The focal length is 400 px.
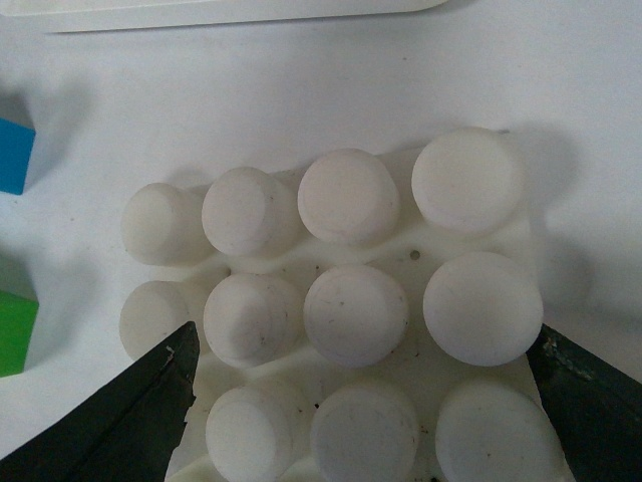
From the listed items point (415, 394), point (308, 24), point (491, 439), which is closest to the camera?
point (491, 439)

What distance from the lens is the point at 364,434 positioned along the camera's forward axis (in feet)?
0.30

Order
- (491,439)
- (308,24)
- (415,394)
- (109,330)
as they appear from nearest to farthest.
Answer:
(491,439)
(415,394)
(308,24)
(109,330)

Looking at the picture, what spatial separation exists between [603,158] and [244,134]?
10.8 cm

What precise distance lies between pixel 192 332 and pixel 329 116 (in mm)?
78

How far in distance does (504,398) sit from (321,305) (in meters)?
0.04

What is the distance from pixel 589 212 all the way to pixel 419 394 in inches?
2.50

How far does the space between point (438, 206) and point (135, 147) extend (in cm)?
12.8

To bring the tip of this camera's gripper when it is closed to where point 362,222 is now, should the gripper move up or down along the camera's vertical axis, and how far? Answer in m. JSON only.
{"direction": "up", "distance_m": 0.028}

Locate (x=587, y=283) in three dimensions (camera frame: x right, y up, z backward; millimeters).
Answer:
(66, -9, -99)

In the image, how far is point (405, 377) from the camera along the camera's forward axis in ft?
0.34

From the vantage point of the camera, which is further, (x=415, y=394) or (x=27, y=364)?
(x=27, y=364)

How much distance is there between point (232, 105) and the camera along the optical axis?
0.14 meters

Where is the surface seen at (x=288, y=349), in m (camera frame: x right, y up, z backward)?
(-0.009, -0.030, -0.114)

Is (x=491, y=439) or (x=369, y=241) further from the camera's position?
(x=369, y=241)

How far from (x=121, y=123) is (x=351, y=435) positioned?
0.494ft

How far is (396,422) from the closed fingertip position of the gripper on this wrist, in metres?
0.02

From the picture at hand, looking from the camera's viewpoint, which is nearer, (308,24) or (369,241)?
(369,241)

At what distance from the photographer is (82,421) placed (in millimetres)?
66

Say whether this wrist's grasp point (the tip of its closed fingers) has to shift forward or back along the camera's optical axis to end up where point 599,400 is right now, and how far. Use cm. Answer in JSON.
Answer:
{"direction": "back", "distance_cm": 2.4}

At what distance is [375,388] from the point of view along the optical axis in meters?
0.09

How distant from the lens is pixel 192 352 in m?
0.10

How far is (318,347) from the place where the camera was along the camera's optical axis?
9.8cm

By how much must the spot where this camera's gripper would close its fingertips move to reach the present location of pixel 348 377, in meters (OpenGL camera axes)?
(0.000, -0.014, -0.009)

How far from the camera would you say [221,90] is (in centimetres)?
14.5

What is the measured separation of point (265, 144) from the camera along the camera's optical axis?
0.14 metres

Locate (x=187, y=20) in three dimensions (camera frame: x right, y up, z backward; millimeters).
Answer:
(-50, 83, -146)
